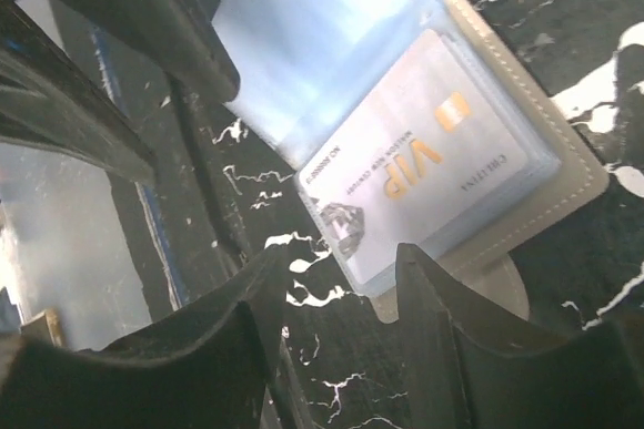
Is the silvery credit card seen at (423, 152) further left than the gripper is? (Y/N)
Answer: N
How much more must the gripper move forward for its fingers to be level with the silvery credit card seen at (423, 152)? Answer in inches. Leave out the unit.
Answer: 1.3
